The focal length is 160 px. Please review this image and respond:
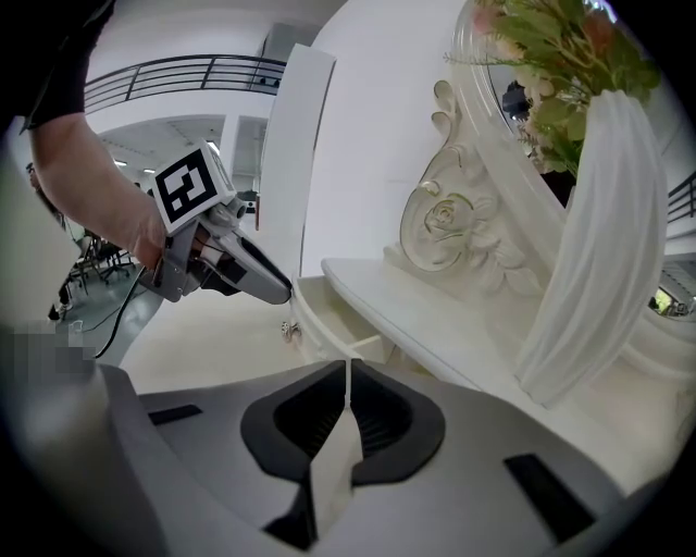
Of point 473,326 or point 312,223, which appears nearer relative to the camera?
point 473,326

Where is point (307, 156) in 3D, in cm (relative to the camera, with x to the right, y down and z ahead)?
(-21.2, -63.4, 71.6)

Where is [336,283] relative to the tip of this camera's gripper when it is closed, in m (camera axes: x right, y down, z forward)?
(-0.007, -0.048, 0.081)

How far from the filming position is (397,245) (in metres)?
0.277

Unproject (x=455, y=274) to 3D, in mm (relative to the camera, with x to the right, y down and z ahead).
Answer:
(138, -6, 191)

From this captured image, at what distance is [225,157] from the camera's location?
174.7 centimetres

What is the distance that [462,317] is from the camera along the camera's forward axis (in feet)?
0.515

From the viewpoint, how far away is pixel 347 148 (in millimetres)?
466

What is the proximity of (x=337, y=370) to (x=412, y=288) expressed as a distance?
14.9 centimetres

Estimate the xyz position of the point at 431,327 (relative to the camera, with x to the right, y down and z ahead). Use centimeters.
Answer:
(7.1, 4.2, 12.9)

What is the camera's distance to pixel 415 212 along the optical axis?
0.761 feet

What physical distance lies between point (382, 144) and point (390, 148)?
0.042 meters

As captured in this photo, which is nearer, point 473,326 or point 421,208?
point 473,326

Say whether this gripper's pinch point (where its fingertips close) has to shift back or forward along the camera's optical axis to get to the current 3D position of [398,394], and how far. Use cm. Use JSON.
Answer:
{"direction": "back", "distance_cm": 4.1}

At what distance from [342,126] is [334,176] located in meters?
0.205

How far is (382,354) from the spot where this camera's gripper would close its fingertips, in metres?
0.063

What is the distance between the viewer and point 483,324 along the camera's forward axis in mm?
147

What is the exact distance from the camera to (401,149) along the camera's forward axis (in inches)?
11.21

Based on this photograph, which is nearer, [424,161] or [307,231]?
[424,161]

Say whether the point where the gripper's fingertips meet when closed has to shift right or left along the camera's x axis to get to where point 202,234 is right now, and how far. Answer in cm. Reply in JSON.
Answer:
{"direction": "left", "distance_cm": 12.9}

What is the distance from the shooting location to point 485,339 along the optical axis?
0.399 feet

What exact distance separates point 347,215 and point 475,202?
1.261 feet

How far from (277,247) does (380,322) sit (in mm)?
872

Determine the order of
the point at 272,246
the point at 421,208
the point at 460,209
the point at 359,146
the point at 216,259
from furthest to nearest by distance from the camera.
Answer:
the point at 272,246 > the point at 359,146 > the point at 421,208 > the point at 460,209 > the point at 216,259

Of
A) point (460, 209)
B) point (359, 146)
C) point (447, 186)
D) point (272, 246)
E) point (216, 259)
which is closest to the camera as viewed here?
point (216, 259)

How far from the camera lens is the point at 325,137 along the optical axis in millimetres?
610

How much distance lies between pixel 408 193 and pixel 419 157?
0.073 meters
